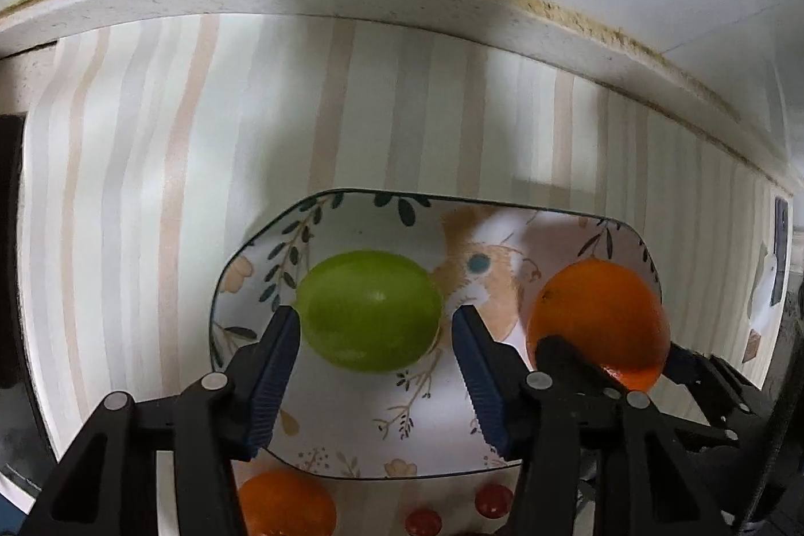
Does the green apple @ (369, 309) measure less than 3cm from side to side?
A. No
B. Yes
A

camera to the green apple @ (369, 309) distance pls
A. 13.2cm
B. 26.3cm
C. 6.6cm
A

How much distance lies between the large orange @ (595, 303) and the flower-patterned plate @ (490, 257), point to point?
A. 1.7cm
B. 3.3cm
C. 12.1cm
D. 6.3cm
D

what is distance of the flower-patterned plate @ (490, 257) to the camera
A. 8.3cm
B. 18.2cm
B

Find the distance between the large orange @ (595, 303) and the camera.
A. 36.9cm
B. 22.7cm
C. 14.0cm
C

